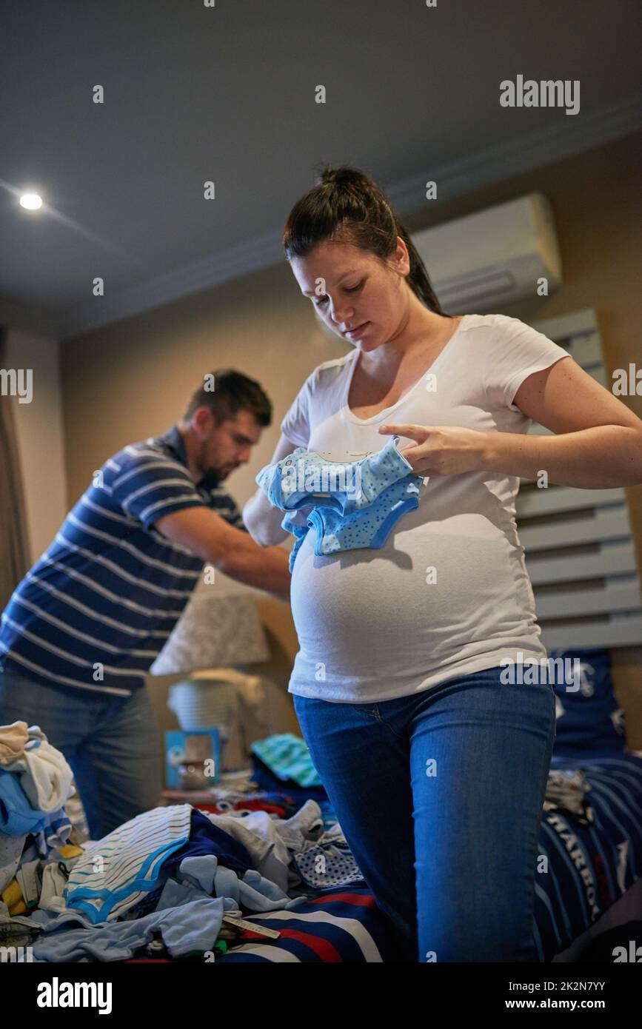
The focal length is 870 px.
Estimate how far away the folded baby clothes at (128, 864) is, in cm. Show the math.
Edge pixels: (65, 907), (191, 812)
True size ≈ 23.3 cm
Apparent size = √((191 − 65)² + (907 − 812)²) = 158 px
Distance = focal length × true size ÷ apparent size = 870 × 23.3 ÷ 158 = 128.3 cm
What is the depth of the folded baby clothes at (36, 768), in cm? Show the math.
Edge pixels: (0, 727), (67, 803)
True size ≈ 15.2 cm
Apparent size = √((67 − 0)² + (803 − 727)²) = 101 px
Distance = focal length × true size ÷ apparent size = 870 × 15.2 ÷ 101 = 130.9 cm
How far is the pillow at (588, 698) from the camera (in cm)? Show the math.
Edge pixels: (589, 650), (589, 756)
True size ≈ 31.4 cm
Apparent size = 756 − 650 = 106 px
Distance = focal length × true size ÷ apparent size = 870 × 31.4 ÷ 106 = 257.7 cm
